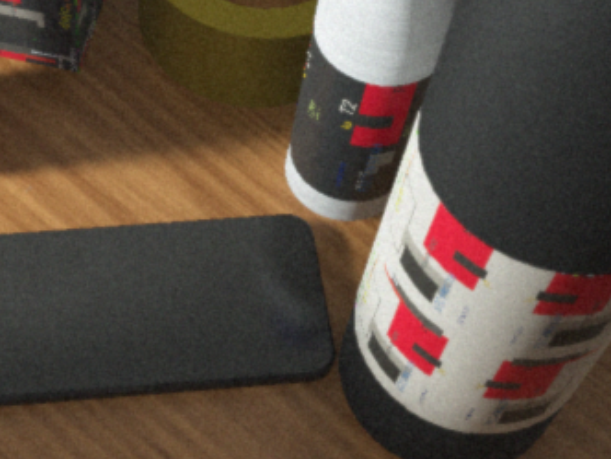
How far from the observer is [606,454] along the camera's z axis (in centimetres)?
52.7

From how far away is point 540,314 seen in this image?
15.86 inches

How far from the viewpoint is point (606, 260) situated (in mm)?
377

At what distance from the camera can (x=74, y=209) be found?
55.4 centimetres

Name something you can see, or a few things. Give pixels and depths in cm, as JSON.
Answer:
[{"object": "bottle", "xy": [374, 50], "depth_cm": 47.6}]

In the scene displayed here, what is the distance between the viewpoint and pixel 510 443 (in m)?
0.494
